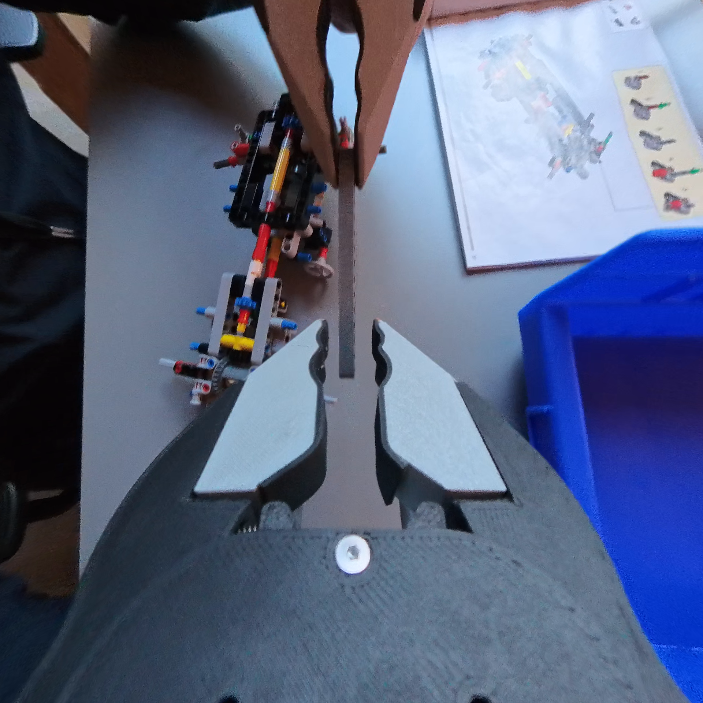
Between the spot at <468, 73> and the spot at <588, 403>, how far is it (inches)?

roughly 11.6 inches

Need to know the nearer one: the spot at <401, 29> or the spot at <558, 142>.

the spot at <401, 29>

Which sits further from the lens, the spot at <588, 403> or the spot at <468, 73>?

the spot at <468, 73>

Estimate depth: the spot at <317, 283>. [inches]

roughly 9.2 inches

